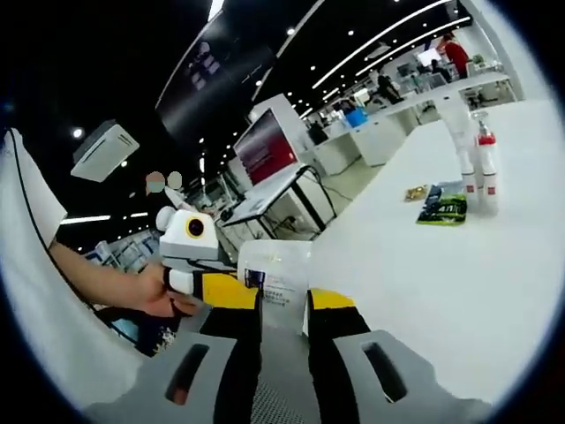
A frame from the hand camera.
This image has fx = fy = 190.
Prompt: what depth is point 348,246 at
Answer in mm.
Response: 423

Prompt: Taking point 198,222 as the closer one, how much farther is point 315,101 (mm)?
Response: 4591

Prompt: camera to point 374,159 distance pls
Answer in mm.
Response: 2716

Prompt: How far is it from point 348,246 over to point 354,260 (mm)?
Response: 60

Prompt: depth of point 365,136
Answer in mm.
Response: 2574

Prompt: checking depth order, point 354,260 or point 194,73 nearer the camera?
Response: point 354,260

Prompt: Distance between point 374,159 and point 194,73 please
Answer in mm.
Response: 2862

